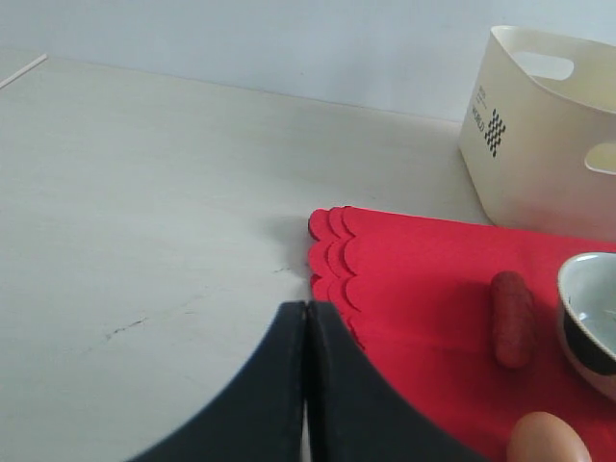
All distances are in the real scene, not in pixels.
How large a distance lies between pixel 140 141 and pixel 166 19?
20.4cm

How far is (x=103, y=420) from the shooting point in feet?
0.860

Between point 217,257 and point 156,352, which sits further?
point 217,257

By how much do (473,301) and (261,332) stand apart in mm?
164

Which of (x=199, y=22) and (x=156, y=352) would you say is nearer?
(x=156, y=352)

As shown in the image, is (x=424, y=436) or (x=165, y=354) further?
(x=165, y=354)

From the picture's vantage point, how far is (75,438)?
0.827ft

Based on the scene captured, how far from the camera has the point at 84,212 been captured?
0.400 metres

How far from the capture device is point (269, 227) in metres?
0.418

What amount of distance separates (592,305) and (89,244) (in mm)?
382

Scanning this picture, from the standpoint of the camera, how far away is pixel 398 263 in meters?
0.387

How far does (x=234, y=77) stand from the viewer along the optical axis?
65.5cm

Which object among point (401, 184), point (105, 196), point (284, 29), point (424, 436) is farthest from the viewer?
point (284, 29)

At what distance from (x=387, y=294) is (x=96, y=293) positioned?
0.685 ft

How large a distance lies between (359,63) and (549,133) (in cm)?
30.2

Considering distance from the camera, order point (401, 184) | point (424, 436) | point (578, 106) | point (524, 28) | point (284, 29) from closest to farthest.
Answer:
point (424, 436), point (578, 106), point (401, 184), point (524, 28), point (284, 29)

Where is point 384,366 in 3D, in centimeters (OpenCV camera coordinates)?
(5.1, 10.1, 30.7)

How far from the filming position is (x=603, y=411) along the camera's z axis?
29.7cm

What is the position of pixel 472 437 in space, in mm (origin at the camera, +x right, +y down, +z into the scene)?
(95, 131, 275)

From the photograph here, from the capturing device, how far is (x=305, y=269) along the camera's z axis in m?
0.381

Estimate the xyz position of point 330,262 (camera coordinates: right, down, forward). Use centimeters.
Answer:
(2.0, 4.2, 38.1)

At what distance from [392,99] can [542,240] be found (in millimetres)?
305

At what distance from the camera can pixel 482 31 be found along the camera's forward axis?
23.62 inches
